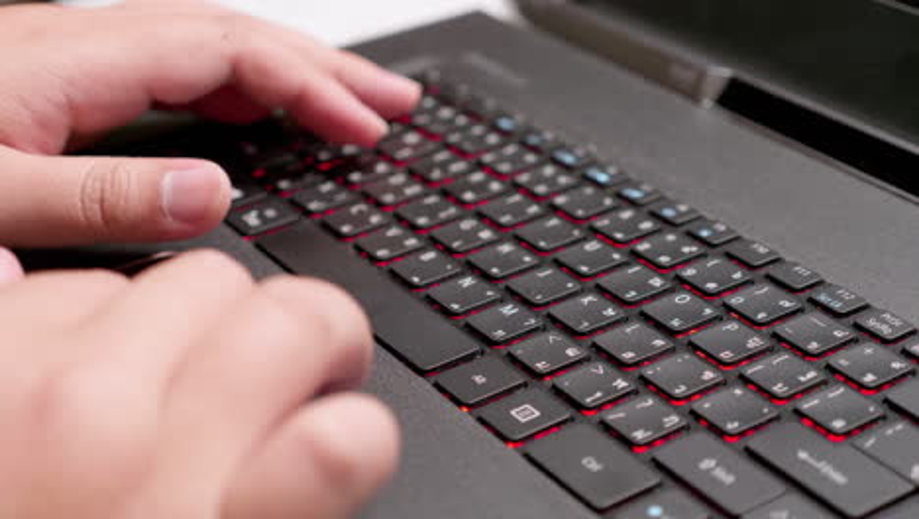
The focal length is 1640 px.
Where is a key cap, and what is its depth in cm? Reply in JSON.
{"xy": [374, 297], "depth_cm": 37.5}
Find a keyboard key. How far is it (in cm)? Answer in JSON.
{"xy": [592, 466], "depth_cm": 32.0}
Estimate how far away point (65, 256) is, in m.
0.390
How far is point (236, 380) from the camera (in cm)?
28.5
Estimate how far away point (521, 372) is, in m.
0.347
